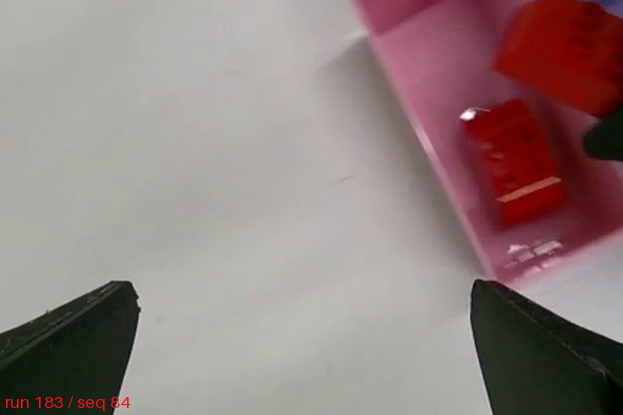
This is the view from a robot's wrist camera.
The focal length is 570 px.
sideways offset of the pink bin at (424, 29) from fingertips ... 2.7 inches to the right.
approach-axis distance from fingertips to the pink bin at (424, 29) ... 8.7 inches.
